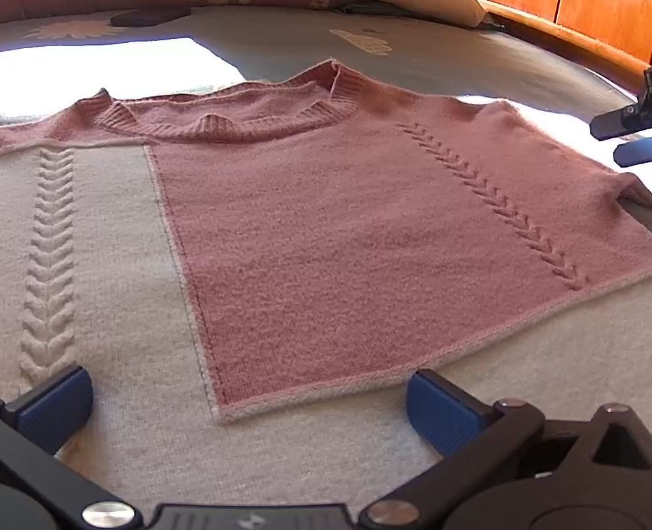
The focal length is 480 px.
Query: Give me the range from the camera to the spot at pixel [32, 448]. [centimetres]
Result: That's 6.9 cm.
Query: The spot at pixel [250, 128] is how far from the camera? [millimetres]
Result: 300 mm.
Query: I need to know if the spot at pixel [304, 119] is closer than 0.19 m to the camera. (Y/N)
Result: N
